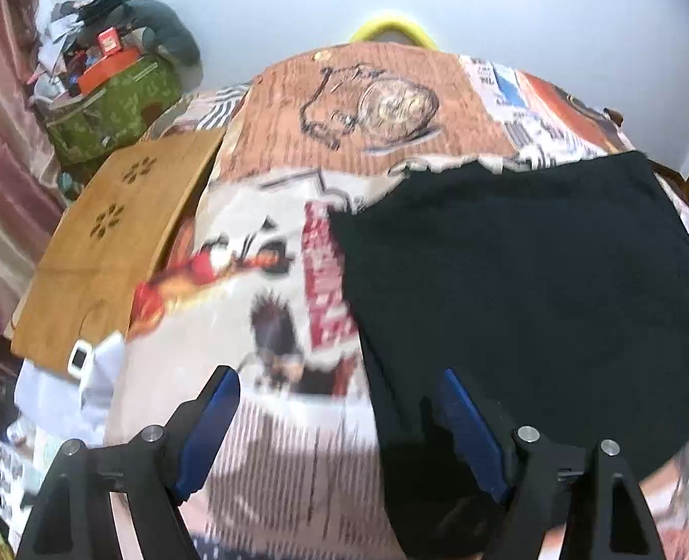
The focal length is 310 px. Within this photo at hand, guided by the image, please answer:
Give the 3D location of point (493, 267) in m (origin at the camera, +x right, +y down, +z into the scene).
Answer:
(0.107, -0.010, 0.207)

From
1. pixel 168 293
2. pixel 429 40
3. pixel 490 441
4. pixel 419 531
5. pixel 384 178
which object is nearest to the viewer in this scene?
pixel 490 441

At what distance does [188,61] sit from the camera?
103.8 cm

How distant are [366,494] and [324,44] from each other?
1438mm

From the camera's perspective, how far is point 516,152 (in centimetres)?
34.0

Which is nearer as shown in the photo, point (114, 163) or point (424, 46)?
point (114, 163)

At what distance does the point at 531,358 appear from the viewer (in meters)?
0.164

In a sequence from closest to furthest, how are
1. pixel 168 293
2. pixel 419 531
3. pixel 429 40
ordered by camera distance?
1. pixel 419 531
2. pixel 168 293
3. pixel 429 40

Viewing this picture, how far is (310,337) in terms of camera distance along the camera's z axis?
0.694 ft

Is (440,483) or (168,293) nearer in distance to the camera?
(440,483)

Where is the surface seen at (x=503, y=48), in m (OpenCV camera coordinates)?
(0.689, -1.011, 0.949)

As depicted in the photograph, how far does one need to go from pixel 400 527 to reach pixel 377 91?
0.545m

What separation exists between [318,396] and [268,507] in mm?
81

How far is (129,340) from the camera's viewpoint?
0.739 ft

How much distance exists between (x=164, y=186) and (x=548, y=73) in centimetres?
158.3

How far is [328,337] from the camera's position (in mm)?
209

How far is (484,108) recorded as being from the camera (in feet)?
1.367

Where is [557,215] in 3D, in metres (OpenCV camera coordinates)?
(0.190, -0.059, 0.228)

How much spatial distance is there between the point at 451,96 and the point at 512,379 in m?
0.447

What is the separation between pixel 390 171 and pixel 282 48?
1.150 metres

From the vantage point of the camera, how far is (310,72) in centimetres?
47.2

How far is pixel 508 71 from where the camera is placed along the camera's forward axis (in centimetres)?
47.3

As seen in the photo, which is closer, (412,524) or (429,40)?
(412,524)
